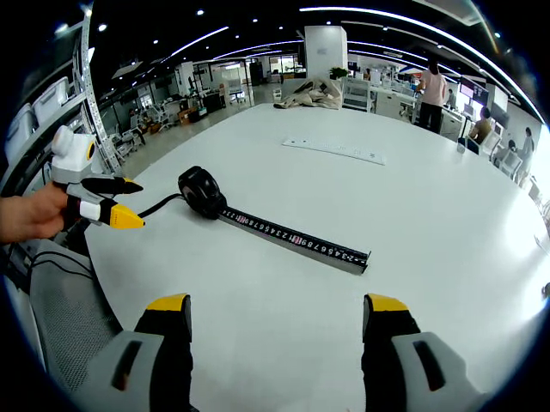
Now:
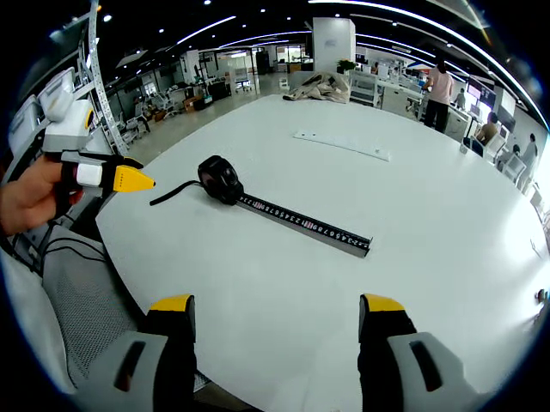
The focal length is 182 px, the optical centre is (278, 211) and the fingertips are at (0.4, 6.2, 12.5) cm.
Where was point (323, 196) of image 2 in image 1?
[313, 207]
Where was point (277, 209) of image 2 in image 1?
[261, 222]
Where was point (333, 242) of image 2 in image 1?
[326, 259]
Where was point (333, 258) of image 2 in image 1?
[327, 275]
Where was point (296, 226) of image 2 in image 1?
[284, 241]
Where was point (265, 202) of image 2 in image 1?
[249, 215]
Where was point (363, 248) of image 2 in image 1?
[360, 265]
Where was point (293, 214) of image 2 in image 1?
[279, 228]
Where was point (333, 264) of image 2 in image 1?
[325, 284]
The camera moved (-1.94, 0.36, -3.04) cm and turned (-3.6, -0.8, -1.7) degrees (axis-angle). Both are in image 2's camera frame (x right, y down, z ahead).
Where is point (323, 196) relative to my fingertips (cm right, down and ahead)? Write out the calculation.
Match in image 1: (313, 207)
Lens distortion: small
Corrected for the turn = (313, 207) rotated by (3.6, 0.8, 1.7) degrees = (316, 197)
Disparity in x = 316 - 323 = -7 px, too small to triangulate
Estimated depth ≈ 34.0 cm
Right of the camera ≈ 8.7 cm
Down from the camera ≈ -2.9 cm
Offset = (right, down, depth) - fingertips = (8.7, -2.9, 34.0) - (0.4, 6.2, 12.5) = (8.3, -9.1, 21.5) cm
Between the fingers? no
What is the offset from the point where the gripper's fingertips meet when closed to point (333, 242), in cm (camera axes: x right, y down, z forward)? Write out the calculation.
Match in image 1: (326, 259)
Lens distortion: small
Corrected for the turn = (326, 259) rotated by (3.6, 0.8, 1.7) degrees = (327, 249)
Disparity in y = 249 - 242 = 7 px, too small to triangulate
Estimated depth ≈ 26.6 cm
Right of the camera ≈ 8.5 cm
Down from the camera ≈ 4.7 cm
Offset = (right, down, depth) - fingertips = (8.5, 4.7, 26.6) - (0.4, 6.2, 12.5) = (8.1, -1.5, 14.1) cm
Between the fingers? no
